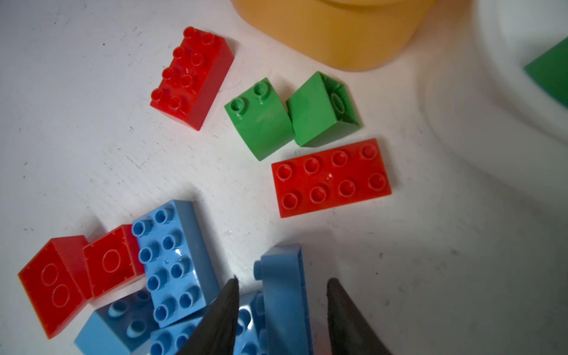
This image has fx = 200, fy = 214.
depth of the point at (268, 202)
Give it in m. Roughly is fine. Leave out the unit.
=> 0.14
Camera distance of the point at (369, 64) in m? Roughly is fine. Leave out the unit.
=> 0.13
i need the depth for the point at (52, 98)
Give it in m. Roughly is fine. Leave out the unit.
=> 0.18
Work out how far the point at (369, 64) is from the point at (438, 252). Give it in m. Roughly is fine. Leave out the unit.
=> 0.12
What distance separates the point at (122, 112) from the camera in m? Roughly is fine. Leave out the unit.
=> 0.17
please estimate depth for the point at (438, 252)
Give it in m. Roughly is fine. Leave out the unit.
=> 0.12
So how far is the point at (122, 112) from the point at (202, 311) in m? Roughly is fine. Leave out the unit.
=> 0.16
